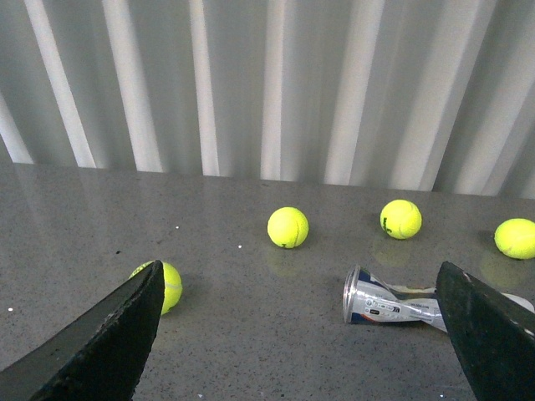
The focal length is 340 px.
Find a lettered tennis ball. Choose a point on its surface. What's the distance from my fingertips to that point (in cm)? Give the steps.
Where the fingertips would meet: at (296, 275), depth ≈ 10.2 cm
Lettered tennis ball: at (288, 223), depth ≈ 52.9 cm
Ahead = object depth − fingertip depth = 52.9 − 10.2 = 42.7 cm
Right of the fingertips ≈ 2.6 cm
Down from the fingertips ≈ 0.7 cm
Straight-line distance = √(ahead² + right² + down²) = √(42.7² + 2.6² + 0.7²) = 42.8 cm
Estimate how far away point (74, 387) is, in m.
0.062
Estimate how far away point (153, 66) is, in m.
0.657
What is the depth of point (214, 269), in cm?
50.7
